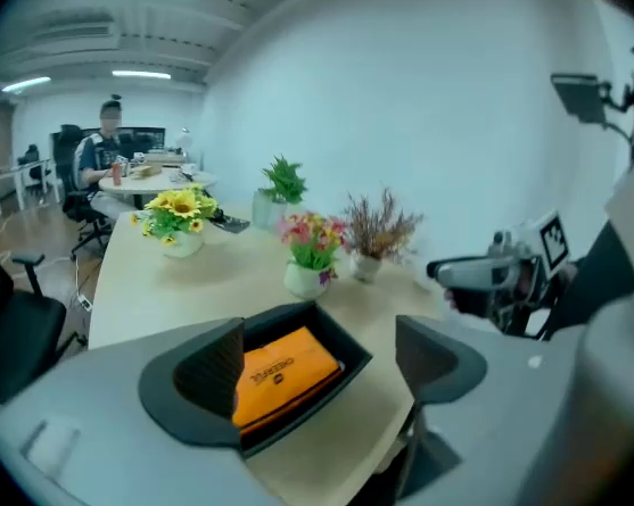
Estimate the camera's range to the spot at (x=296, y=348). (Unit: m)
about 0.212 m
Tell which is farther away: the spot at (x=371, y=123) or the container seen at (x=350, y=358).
the spot at (x=371, y=123)
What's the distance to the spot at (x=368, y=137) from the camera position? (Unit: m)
about 0.747 m
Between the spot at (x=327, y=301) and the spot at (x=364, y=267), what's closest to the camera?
the spot at (x=327, y=301)
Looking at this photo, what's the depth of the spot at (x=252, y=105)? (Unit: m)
about 1.410 m
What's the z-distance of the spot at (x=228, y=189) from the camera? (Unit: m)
about 2.068 m
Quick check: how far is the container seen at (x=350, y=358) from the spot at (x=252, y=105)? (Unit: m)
about 2.232 m
